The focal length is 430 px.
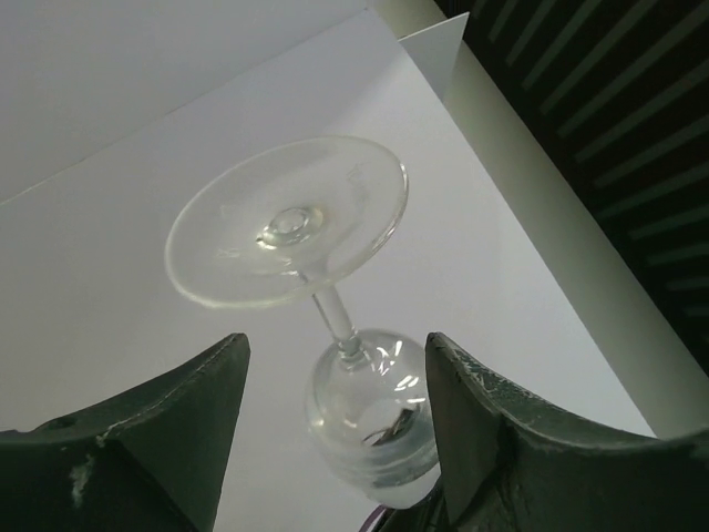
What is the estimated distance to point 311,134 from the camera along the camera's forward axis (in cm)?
70.8

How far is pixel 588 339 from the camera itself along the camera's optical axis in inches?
28.06

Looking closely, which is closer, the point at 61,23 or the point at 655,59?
the point at 61,23

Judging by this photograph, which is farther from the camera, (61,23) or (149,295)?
(149,295)

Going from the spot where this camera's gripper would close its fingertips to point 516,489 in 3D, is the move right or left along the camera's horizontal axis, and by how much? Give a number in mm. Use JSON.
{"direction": "right", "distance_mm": 33}

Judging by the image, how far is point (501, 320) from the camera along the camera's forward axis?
0.70 m

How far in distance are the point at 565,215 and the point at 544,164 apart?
0.29m

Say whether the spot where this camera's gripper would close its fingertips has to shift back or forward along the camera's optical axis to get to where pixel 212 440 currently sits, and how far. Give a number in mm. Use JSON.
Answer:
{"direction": "back", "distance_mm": 38}

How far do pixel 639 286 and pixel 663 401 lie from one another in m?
0.59

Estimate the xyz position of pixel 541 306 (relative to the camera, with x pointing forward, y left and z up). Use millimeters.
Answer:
(711, -300, -61)

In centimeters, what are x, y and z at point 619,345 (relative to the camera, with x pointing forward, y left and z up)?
(216.7, -131.8, -38.3)

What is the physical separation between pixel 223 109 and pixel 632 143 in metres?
1.80

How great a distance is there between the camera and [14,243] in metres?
0.65

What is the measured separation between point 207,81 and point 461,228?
0.47 m

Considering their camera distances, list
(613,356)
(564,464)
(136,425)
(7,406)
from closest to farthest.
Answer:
(564,464) → (136,425) → (7,406) → (613,356)

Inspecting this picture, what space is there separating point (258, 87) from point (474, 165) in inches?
15.14

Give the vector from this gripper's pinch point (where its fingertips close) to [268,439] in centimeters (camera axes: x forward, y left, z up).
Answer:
(47.8, 12.5, -22.2)

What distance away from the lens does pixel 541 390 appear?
0.69m

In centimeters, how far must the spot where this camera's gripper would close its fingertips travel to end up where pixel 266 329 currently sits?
52.7

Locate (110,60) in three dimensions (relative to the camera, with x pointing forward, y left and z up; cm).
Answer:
(54.7, 32.1, 26.9)

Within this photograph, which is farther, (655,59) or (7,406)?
(655,59)

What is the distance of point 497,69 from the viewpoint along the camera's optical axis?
2269mm

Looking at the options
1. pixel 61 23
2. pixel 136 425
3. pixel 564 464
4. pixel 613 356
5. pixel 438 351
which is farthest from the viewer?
pixel 613 356

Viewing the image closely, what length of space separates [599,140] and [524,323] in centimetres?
165.4

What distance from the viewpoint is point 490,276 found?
708 mm

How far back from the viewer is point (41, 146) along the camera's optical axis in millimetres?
600

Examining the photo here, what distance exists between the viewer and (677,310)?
2144 millimetres
